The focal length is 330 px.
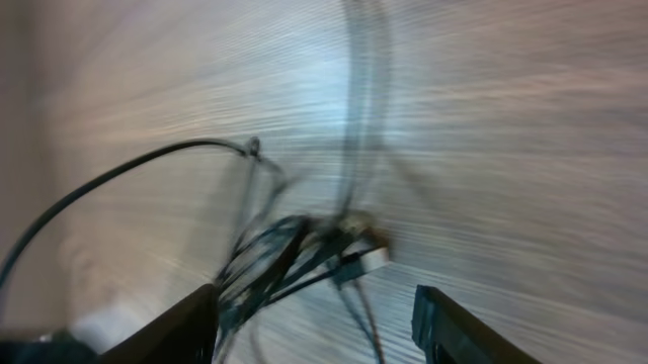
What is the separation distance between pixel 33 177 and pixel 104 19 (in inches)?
19.24

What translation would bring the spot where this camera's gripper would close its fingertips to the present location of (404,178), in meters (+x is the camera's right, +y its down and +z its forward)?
(0.046, -0.036, 0.085)

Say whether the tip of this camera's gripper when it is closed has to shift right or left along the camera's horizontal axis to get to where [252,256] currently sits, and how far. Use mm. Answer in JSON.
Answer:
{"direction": "left", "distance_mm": 56}

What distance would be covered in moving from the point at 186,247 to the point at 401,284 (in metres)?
0.243

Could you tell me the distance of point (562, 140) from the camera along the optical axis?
13.3cm

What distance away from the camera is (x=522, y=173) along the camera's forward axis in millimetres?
144

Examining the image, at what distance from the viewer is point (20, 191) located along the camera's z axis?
68.1 cm

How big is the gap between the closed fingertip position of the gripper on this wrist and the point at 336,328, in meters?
0.146

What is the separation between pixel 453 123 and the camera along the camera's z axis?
0.160 m

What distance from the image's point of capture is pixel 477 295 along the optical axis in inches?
6.39

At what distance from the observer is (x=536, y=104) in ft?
0.452

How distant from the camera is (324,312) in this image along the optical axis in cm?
23.0

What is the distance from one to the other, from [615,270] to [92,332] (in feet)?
2.598

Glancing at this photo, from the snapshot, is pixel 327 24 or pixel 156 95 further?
pixel 156 95

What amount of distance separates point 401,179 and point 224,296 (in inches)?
8.27

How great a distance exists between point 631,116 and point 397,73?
9.8 cm

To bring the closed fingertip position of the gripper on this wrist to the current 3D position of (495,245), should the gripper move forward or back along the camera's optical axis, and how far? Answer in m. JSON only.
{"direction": "forward", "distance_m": 0.060}

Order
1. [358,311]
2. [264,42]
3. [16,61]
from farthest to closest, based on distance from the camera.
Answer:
[16,61] > [264,42] > [358,311]

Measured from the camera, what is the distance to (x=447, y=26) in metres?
0.156

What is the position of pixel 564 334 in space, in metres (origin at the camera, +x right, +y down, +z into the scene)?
(0.106, 0.067, 0.141)

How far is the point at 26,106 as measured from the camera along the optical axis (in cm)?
68.3

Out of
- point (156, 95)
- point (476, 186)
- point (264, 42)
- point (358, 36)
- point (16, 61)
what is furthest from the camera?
point (16, 61)

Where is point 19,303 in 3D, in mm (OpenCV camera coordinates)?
(-633, 259, 686)

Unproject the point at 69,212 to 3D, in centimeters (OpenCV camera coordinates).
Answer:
(-48.1, 6.1, 62.2)

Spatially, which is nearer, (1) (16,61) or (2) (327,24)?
(2) (327,24)

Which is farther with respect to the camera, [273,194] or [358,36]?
[273,194]

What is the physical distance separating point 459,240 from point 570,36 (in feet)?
0.323
